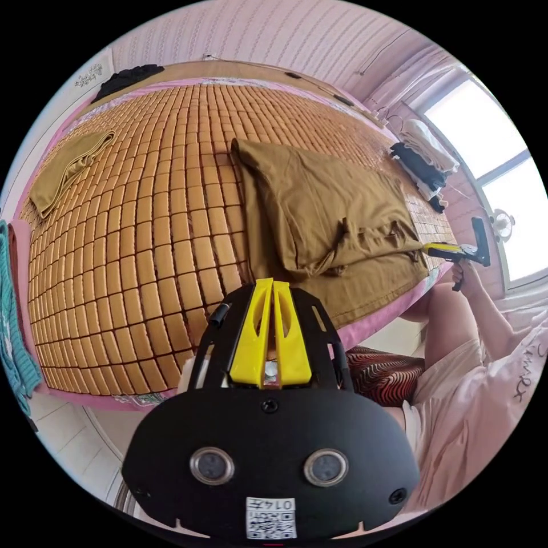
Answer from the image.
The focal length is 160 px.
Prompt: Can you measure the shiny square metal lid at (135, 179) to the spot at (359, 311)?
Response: There isn't a shiny square metal lid in this view.

Prompt: Estimate the real-world distance between the spot at (303, 179) and the bamboo mat at (160, 229).
Response: Somewhere around 272 millimetres.

Prompt: From where this photo was taken, how far away is the spot at (140, 222)?
Response: That's 178 millimetres.

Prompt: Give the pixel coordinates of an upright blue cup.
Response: This image doesn't seem to have an upright blue cup in it.

